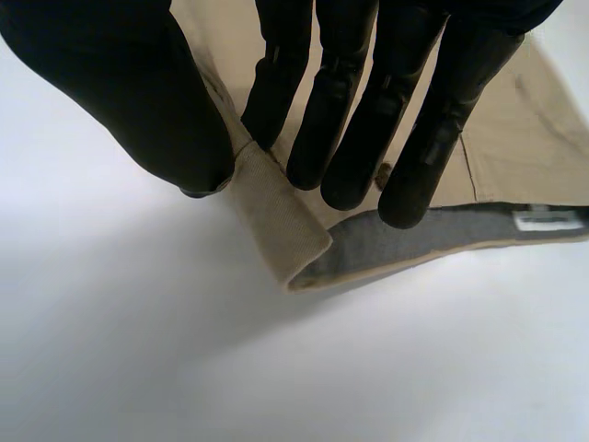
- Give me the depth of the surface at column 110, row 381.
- about 168 millimetres
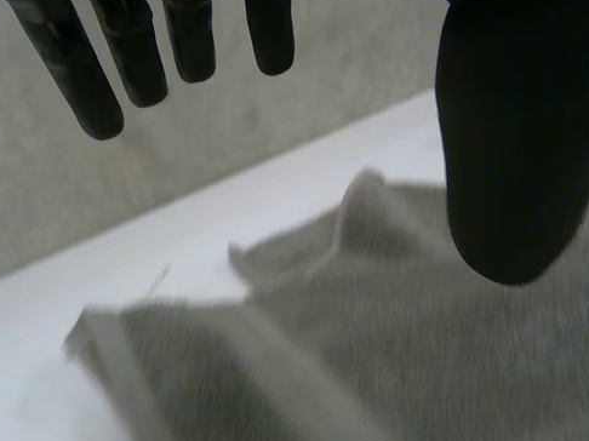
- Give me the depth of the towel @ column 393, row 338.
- about 299 millimetres
